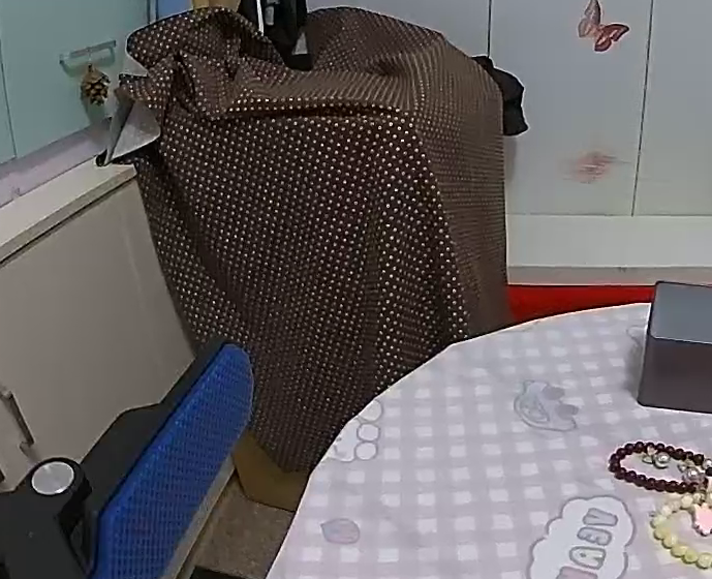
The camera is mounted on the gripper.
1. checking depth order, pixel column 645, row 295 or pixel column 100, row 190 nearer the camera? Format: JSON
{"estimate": "pixel column 100, row 190"}
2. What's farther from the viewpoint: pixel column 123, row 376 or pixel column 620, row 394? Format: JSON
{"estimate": "pixel column 123, row 376"}
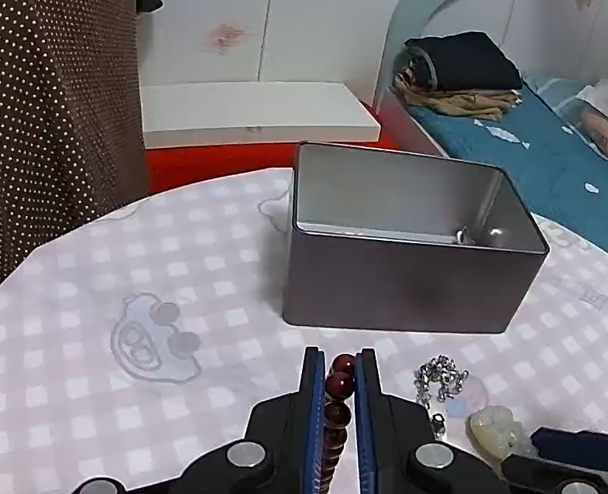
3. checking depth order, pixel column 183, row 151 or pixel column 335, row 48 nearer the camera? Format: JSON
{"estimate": "pixel column 183, row 151"}
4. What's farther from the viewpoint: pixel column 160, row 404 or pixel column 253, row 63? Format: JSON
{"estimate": "pixel column 253, row 63"}
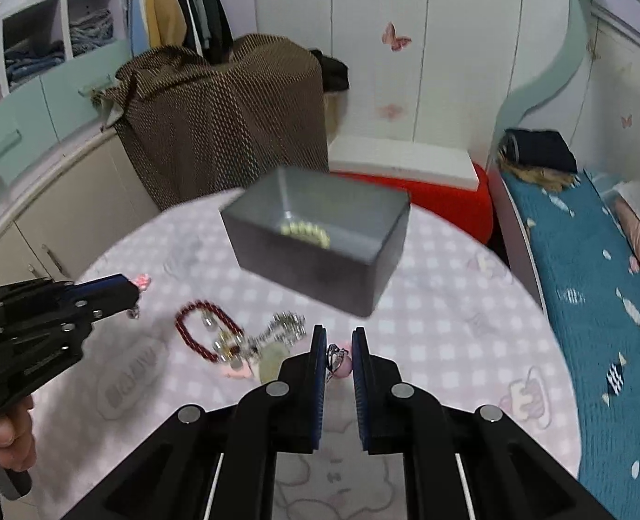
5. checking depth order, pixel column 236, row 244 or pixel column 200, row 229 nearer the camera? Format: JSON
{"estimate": "pixel column 236, row 244"}
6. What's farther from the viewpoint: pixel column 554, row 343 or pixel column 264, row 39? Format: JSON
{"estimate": "pixel column 264, row 39"}
